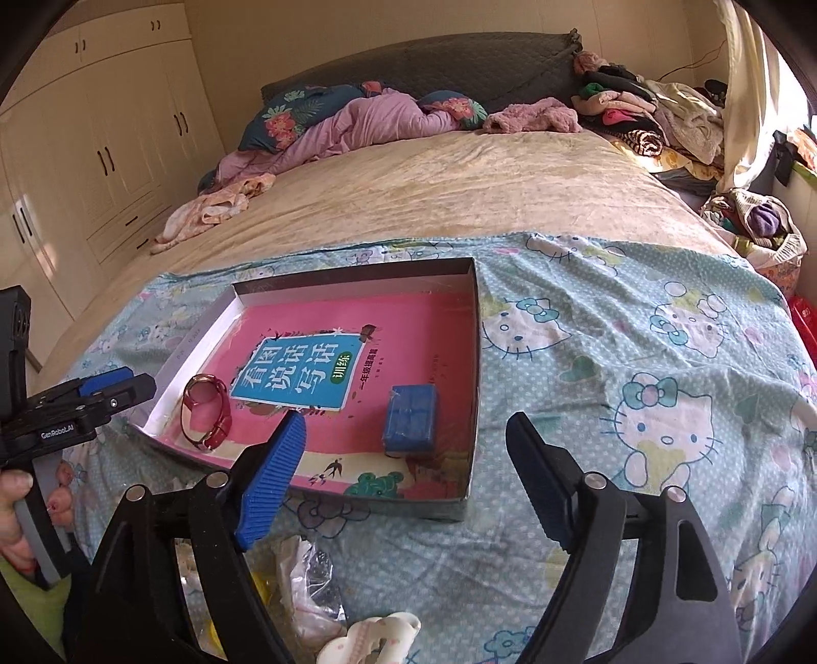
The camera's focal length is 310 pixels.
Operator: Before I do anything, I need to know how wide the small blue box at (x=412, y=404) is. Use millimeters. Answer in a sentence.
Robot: The breadth of the small blue box at (x=412, y=404) is about 29 millimeters.
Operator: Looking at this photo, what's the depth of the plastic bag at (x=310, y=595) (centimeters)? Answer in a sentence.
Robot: From the viewpoint of this photo, the plastic bag at (x=310, y=595) is 12.1 centimeters away.
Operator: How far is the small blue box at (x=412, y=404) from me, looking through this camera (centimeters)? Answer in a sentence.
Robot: The camera is separated from the small blue box at (x=412, y=404) by 19.0 centimeters.
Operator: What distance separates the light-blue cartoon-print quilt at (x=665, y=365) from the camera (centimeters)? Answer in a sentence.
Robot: The distance from the camera to the light-blue cartoon-print quilt at (x=665, y=365) is 18.6 centimeters.
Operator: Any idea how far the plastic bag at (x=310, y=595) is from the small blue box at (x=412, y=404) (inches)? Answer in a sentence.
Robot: Measured in 3D, the distance from the plastic bag at (x=310, y=595) to the small blue box at (x=412, y=404) is 5.3 inches.
